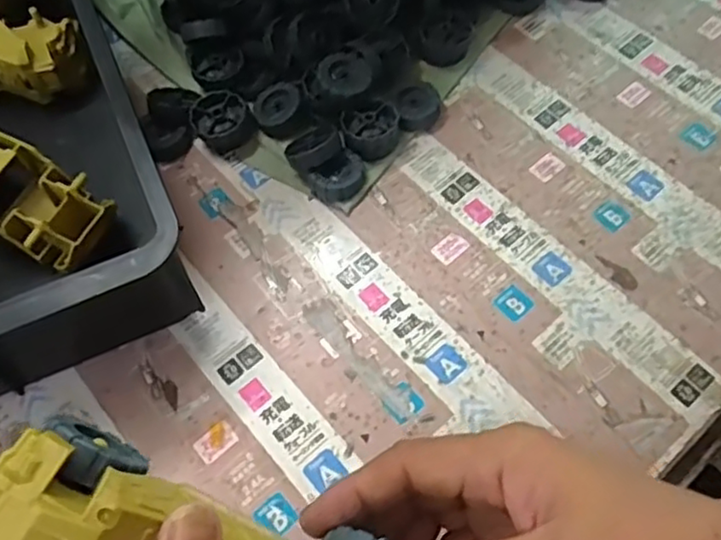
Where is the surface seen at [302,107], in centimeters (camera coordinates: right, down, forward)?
(-4.1, -11.5, 46.4)

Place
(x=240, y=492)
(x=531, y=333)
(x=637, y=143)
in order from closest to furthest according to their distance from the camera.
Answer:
(x=240, y=492) < (x=531, y=333) < (x=637, y=143)

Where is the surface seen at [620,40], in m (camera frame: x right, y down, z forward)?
(0.199, -0.176, 0.501)

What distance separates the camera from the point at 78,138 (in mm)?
473

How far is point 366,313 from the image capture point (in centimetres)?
41.5

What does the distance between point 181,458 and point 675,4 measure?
49.0 cm

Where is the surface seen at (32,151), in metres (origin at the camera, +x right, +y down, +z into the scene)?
(-0.209, -0.076, 0.418)

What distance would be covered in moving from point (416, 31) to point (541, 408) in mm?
283

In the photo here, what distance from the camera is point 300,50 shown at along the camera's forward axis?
474mm

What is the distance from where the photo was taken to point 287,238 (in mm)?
441

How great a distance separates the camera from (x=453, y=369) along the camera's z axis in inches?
15.58

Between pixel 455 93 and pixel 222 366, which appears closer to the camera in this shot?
pixel 222 366

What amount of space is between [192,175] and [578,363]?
11.35 inches

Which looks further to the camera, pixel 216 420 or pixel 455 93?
pixel 455 93

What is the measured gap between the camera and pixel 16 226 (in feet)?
1.33

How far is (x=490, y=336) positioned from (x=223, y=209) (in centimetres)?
19.9

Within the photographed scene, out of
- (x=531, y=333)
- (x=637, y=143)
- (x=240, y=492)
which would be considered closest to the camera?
(x=240, y=492)

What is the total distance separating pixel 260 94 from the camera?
1.564ft

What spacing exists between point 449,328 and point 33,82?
0.34m

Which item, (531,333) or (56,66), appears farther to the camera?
(56,66)

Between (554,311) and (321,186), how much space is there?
0.17 meters

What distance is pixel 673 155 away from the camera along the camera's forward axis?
0.45m

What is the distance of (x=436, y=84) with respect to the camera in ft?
1.62
